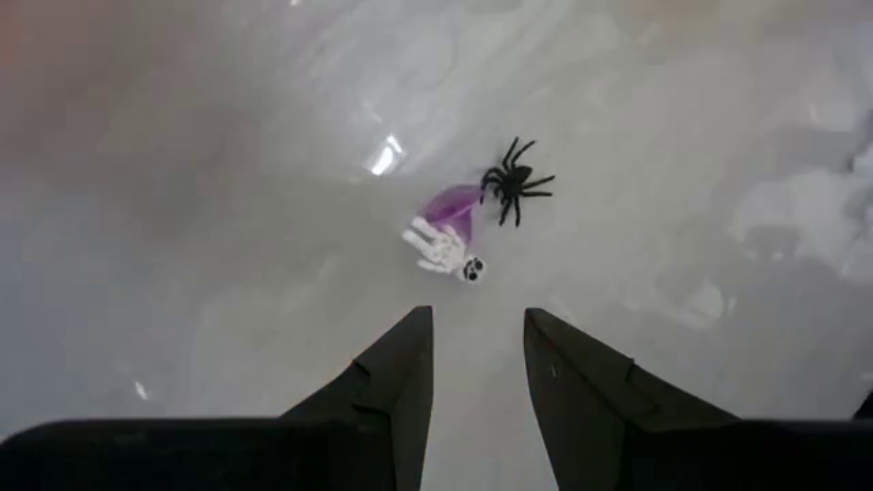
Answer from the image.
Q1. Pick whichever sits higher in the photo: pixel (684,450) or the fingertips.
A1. The fingertips.

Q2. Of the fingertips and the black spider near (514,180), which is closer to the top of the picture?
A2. The black spider near (514,180).

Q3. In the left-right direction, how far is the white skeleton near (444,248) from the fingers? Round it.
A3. Left 1 cm.

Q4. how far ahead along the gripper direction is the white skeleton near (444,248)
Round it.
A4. About 6 cm.

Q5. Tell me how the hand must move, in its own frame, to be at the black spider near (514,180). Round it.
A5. Right 2 cm; up 2 cm; forward 8 cm.

